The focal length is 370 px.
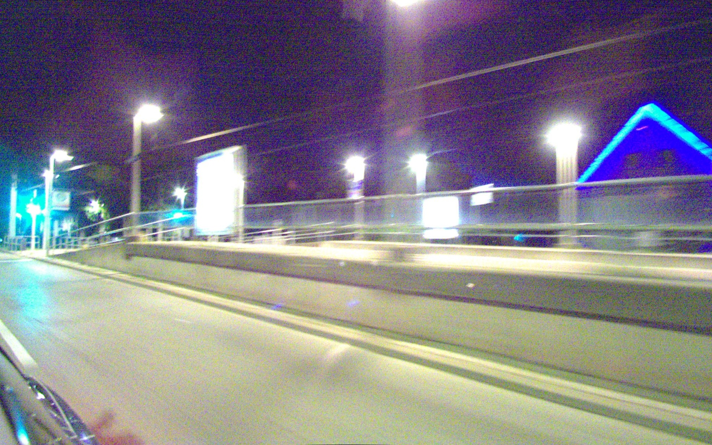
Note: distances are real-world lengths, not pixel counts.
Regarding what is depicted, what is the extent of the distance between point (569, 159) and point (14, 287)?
17.4m

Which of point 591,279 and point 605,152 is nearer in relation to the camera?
point 591,279

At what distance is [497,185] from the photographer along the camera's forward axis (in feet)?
14.0

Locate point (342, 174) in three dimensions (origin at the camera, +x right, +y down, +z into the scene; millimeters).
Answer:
(-1163, -6709, 54772)

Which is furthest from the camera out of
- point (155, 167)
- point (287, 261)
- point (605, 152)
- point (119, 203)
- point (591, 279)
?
point (119, 203)

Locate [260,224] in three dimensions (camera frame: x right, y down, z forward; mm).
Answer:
(-1786, 69, 7361)

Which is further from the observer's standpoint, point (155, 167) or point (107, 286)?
point (155, 167)

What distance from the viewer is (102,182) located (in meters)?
62.8

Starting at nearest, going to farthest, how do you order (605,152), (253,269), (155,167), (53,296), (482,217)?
1. (482,217)
2. (253,269)
3. (53,296)
4. (605,152)
5. (155,167)

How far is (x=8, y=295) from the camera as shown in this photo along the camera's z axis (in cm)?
803

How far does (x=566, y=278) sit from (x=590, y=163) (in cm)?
3633

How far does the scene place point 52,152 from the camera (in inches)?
755

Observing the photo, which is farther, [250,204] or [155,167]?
[155,167]

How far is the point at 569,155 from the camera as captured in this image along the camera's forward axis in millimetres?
13771

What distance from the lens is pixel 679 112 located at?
9446 mm

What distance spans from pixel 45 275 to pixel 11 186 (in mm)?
20821

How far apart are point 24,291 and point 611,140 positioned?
1452 inches

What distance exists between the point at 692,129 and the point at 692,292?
33.3 metres

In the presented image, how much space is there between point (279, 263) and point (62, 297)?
16.5ft

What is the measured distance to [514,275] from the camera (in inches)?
153

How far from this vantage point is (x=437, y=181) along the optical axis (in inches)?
1597

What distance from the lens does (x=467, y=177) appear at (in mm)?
43943

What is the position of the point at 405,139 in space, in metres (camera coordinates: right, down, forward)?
(0.76, -1.09, 5.09)
